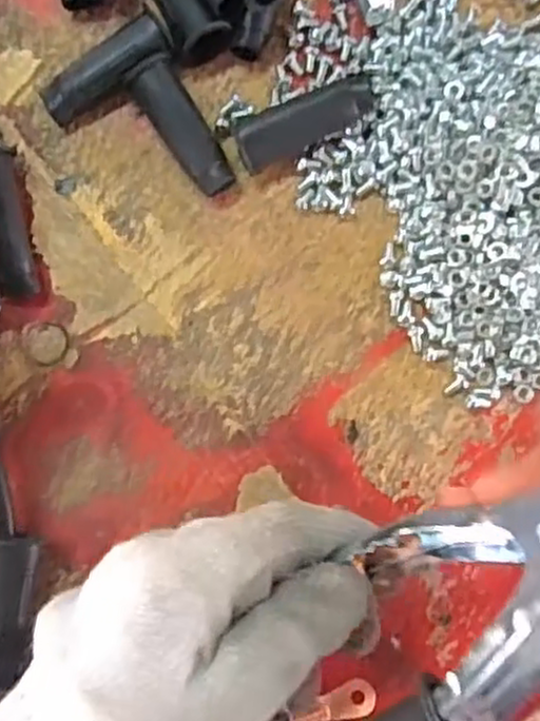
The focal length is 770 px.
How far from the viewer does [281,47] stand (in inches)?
13.58

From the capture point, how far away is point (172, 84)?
324mm

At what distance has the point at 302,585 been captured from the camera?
0.233 m

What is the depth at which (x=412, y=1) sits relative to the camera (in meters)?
0.346

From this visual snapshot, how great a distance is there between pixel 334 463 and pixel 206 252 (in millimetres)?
108

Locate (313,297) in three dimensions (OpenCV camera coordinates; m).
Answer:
(0.019, -0.028, 0.340)

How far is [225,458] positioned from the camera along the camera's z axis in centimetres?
33.3

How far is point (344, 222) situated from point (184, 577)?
0.599ft

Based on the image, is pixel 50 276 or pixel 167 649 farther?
pixel 50 276

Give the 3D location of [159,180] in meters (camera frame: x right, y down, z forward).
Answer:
(-0.049, -0.080, 0.339)

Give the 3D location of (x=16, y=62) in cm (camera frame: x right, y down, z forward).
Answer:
(-11.4, -13.3, 33.8)

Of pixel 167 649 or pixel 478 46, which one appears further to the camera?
pixel 478 46

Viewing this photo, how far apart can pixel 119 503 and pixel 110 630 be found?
0.371 feet

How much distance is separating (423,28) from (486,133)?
5.8cm

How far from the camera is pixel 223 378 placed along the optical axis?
337 millimetres

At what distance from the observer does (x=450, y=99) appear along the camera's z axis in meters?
0.336

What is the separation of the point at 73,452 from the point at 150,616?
128mm

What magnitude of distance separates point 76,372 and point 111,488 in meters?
0.052

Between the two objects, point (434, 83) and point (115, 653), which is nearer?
point (115, 653)

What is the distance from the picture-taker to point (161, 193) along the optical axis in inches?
13.32

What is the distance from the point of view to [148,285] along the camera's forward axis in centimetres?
33.6
